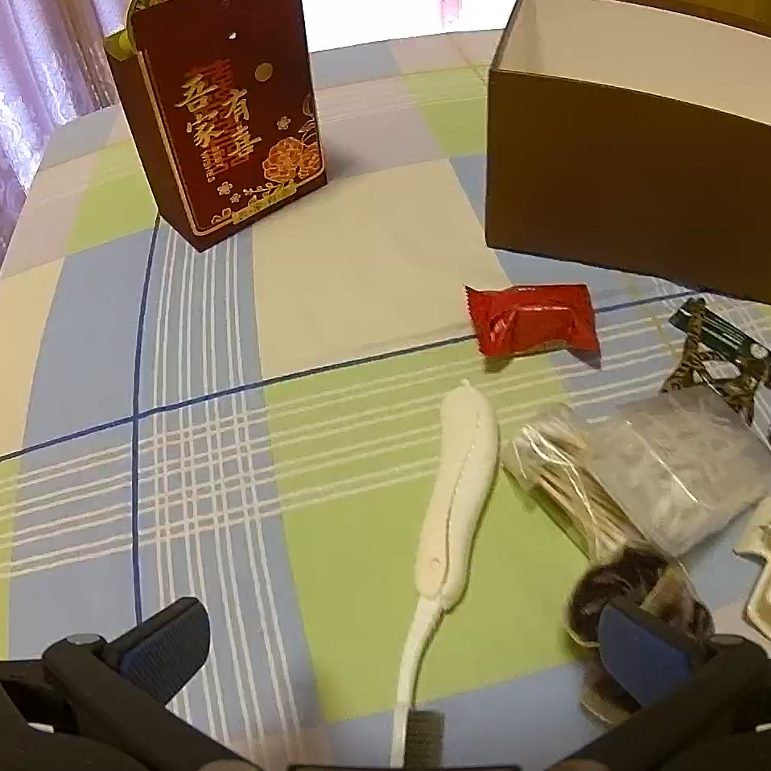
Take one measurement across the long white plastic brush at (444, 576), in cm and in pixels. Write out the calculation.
Real size ~ 2.0 cm
Edge pixels: (415, 571), (466, 580)
Size in the image = sqrt((466 - 415)**2 + (580 - 571)**2) = 52 px
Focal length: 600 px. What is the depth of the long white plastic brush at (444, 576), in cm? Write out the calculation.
Depth = focal length * real size / size in the image = 600 * 2.0 / 52 = 23.1 cm
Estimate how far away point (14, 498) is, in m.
0.271
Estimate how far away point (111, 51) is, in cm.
25.7
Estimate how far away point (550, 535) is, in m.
0.247
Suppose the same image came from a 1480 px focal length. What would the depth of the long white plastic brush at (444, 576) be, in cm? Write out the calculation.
Depth = focal length * real size / size in the image = 1480 * 2.0 / 52 = 56.9 cm
